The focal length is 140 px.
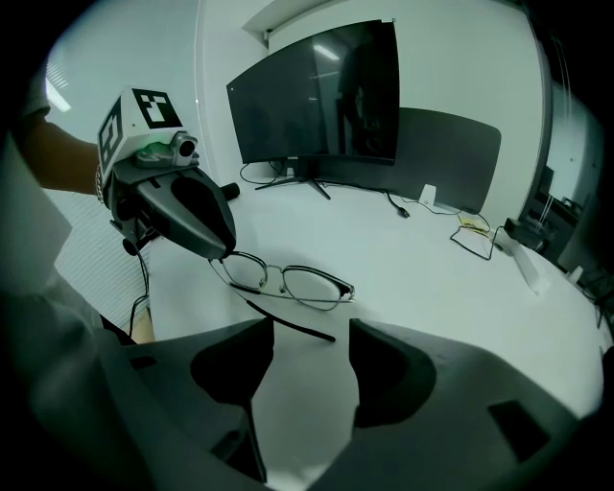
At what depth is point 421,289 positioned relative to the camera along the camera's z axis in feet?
0.486

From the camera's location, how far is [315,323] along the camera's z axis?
0.133 m

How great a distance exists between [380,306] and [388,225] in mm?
186

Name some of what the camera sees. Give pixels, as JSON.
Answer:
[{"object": "glasses", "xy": [288, 280]}, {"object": "dark monitor", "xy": [317, 97]}]

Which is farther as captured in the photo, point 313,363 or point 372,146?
point 372,146

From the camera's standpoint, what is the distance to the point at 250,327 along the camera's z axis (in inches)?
2.93

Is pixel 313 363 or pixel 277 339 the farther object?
pixel 277 339

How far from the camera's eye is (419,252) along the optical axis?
0.200 metres

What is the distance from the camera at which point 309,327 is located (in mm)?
130

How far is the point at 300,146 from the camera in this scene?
408mm

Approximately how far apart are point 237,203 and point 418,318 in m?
0.534

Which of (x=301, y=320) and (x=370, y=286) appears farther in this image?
(x=370, y=286)

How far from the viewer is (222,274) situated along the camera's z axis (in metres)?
0.200

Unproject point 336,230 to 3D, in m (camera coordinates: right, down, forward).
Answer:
(0.050, -0.032, 0.268)

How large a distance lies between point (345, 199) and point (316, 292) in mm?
311

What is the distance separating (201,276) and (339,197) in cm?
38.7

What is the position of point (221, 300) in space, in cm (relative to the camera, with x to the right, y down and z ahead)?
(-11.3, 6.8, 16.4)

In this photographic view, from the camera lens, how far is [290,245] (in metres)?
0.242
